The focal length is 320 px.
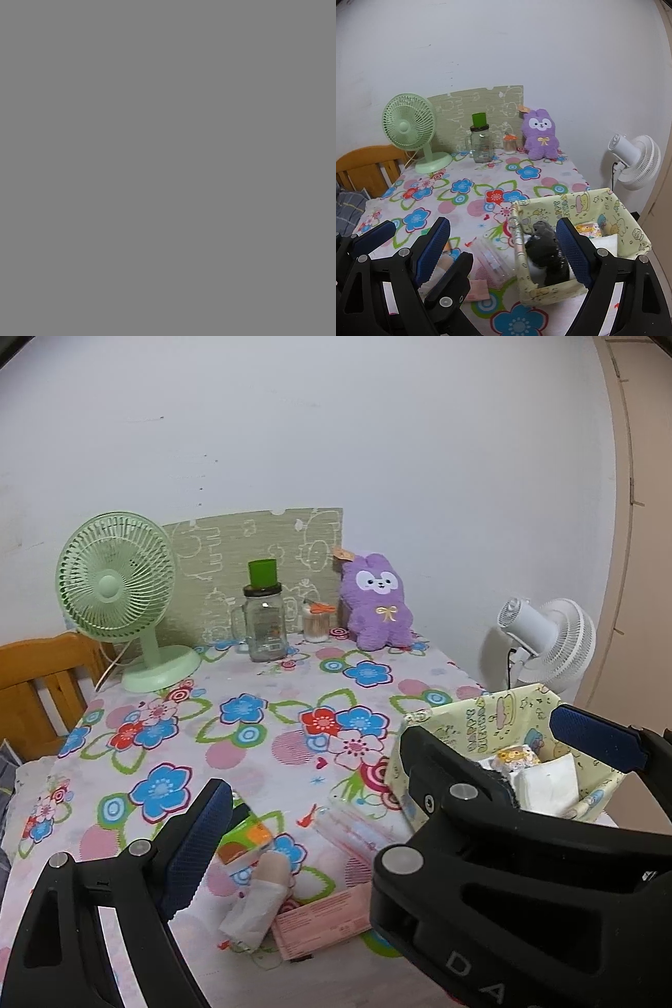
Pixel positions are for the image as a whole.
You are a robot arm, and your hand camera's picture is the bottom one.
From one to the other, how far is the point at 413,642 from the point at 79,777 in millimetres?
658

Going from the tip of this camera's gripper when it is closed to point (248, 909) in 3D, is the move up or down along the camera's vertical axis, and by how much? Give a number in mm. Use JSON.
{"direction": "down", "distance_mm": 134}

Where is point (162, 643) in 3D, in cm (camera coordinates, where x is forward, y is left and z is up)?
(65.5, 40.0, 7.1)

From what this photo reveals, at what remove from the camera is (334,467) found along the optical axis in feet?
1.911

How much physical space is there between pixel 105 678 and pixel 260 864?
0.594 m

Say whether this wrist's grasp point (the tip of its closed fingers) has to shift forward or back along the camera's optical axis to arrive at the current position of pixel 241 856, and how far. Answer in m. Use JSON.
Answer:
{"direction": "forward", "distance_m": 0.096}

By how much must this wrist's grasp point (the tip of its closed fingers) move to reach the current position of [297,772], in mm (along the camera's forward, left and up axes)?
(213, 45, -67)

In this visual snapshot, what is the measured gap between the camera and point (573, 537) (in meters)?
0.786

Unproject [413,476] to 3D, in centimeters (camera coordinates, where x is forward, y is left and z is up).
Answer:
(62.7, -17.8, 45.9)

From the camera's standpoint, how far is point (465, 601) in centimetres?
80.7

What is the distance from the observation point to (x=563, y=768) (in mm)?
239

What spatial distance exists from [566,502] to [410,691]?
0.900 metres

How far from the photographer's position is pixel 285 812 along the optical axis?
29.2 cm

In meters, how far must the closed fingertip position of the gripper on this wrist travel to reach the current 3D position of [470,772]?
0.063

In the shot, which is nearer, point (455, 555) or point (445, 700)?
point (445, 700)

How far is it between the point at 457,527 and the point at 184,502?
63.8 cm

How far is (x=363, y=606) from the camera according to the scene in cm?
62.1

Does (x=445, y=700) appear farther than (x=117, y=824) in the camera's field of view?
Yes

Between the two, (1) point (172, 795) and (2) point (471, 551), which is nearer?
(1) point (172, 795)

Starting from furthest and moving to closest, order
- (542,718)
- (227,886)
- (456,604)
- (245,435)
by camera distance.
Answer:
(456,604) > (245,435) > (542,718) > (227,886)

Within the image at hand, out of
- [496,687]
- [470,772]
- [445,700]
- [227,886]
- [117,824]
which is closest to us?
[470,772]

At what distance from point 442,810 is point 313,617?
1.946 feet

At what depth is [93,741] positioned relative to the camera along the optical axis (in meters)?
0.376

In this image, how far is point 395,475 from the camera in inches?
24.32

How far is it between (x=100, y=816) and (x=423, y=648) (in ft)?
2.034

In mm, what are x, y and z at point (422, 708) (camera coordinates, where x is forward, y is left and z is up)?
(449, -126, -53)

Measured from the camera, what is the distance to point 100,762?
13.37 inches
